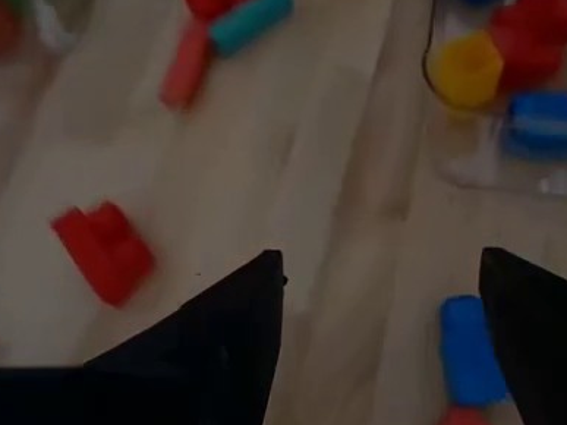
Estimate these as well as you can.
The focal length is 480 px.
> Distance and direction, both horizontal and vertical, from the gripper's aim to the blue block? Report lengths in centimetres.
Right 5.7cm, then down 11.5cm.
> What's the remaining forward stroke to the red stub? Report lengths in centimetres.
17.2cm.
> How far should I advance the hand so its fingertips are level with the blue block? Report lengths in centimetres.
11.8cm.
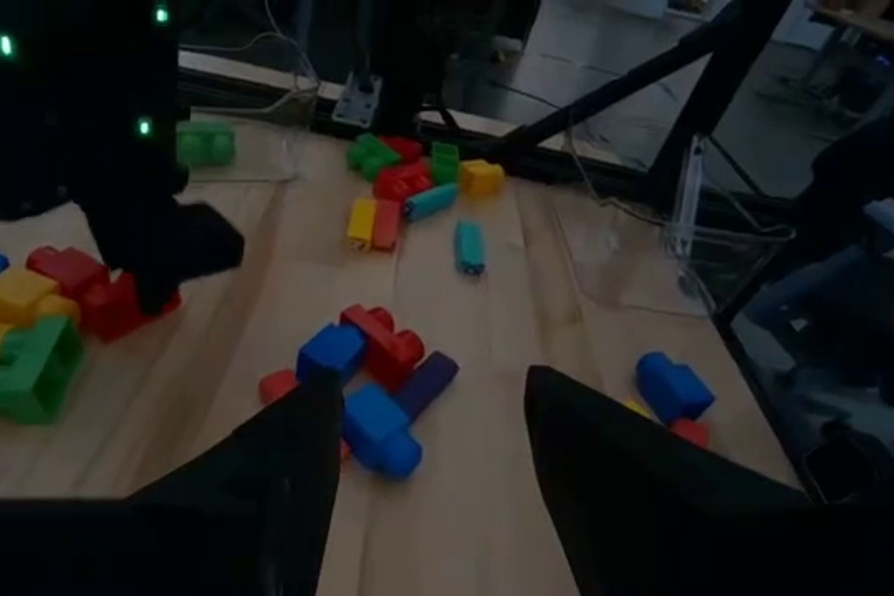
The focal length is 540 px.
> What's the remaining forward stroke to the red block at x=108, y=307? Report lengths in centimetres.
25.1cm.
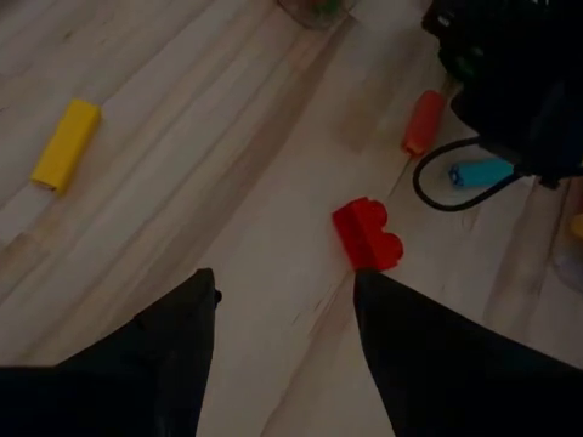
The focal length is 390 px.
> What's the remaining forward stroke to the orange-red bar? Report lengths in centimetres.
31.8cm.
